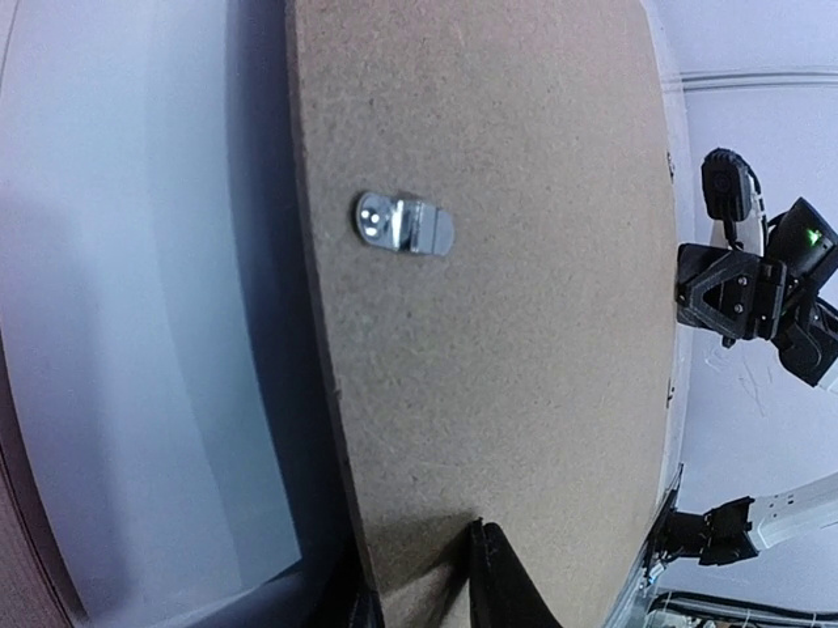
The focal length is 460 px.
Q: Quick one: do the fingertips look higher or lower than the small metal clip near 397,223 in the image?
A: Lower
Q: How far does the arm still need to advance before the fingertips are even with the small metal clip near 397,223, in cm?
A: 2.2 cm
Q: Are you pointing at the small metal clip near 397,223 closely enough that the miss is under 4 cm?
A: No
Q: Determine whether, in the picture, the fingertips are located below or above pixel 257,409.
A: Below
